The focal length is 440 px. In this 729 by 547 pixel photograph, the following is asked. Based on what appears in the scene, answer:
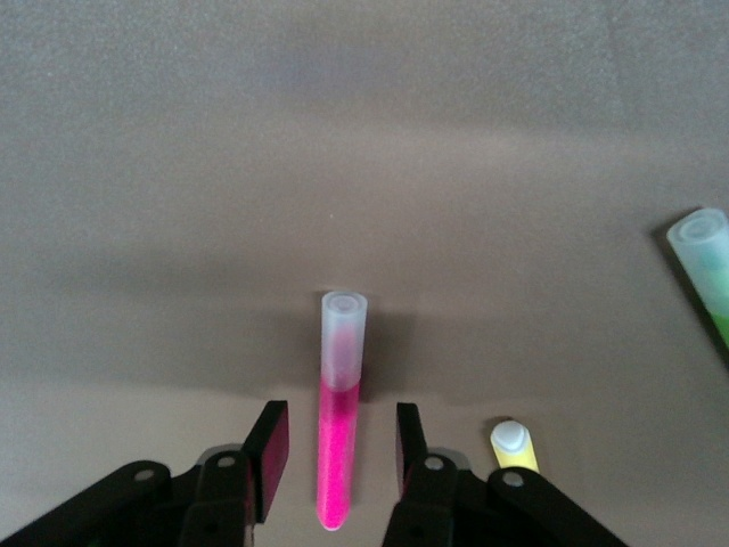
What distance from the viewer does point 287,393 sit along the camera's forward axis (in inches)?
7.27

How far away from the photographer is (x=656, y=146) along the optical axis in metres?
0.125

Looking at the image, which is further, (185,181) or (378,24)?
(185,181)

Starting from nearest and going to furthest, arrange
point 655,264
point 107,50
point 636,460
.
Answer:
point 107,50, point 655,264, point 636,460

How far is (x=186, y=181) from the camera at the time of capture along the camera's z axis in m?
0.138

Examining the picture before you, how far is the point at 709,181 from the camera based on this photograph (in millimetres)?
130

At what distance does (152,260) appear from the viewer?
153mm

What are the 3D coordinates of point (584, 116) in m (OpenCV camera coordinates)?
(0.061, -0.045, 0.122)

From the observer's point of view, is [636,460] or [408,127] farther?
[636,460]

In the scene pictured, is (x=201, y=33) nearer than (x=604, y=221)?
Yes

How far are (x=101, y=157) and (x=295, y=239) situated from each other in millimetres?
64

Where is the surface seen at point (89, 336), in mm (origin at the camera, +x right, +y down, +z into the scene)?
(-110, 23, 173)

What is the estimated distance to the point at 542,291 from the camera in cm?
15.2

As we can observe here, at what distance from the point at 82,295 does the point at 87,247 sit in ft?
0.072

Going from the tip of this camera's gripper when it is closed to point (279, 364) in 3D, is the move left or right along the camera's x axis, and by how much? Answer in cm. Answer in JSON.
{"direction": "left", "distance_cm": 2.5}

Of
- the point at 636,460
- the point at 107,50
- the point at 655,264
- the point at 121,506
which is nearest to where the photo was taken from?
the point at 121,506

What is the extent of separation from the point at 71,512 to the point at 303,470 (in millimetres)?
128

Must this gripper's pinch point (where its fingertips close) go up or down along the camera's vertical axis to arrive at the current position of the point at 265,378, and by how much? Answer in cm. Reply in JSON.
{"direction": "up", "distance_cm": 2.1}

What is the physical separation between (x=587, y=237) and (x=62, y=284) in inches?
7.26

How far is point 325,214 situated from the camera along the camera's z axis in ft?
0.465

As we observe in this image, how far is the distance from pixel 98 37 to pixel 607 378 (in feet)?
0.669

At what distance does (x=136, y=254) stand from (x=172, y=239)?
1.6 cm

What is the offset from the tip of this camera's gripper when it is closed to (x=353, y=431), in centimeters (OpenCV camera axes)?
(0.4, 0.2, 2.1)

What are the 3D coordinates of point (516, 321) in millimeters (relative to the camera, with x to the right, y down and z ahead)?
(54, 16, 160)

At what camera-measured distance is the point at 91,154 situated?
0.441 feet

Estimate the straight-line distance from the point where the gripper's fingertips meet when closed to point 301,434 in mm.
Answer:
39

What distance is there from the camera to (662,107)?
120 mm
